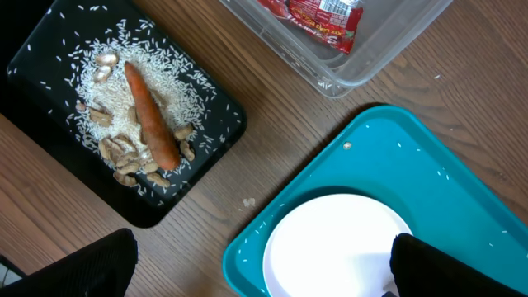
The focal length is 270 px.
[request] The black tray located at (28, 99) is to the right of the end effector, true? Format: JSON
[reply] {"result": false}
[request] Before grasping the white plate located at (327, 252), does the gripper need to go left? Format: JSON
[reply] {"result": false}
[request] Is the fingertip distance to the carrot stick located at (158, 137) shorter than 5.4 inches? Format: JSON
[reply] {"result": false}
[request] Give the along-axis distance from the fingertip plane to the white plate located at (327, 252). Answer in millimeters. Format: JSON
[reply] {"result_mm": 173}
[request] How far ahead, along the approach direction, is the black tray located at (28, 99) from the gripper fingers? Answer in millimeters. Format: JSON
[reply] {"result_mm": 245}
